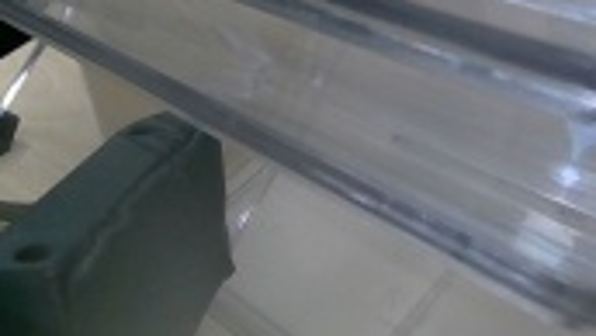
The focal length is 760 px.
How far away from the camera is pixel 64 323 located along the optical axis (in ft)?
0.24

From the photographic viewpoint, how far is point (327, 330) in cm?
29.7

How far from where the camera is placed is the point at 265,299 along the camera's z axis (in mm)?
319

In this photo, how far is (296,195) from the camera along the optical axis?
35.3cm

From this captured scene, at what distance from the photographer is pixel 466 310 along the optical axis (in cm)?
28.1

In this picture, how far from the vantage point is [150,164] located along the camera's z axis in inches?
3.42

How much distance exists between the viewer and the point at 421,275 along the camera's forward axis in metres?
0.30
